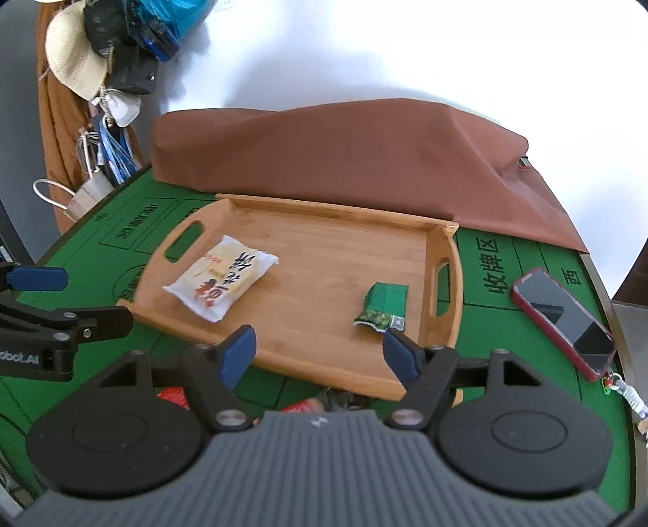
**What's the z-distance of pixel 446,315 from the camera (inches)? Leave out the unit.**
10.5

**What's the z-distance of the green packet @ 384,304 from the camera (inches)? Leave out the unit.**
11.5

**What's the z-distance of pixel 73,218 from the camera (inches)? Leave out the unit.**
29.0

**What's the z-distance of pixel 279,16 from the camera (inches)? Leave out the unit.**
27.3

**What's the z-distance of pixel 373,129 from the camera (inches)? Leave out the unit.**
18.8

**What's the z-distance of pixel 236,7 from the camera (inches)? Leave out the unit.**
27.1

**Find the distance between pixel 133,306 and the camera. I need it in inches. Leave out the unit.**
12.0

